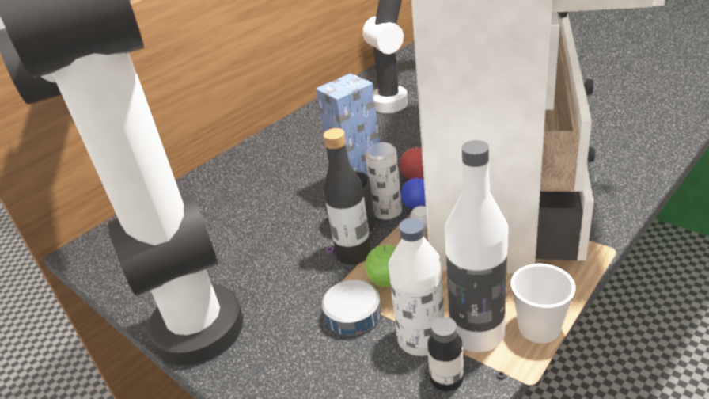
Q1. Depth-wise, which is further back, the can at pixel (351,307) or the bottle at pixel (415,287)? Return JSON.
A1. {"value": "can"}

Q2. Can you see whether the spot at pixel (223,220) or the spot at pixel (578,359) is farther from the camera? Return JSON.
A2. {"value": "spot at pixel (578,359)"}

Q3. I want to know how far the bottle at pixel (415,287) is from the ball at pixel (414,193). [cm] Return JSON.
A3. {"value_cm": 32.8}

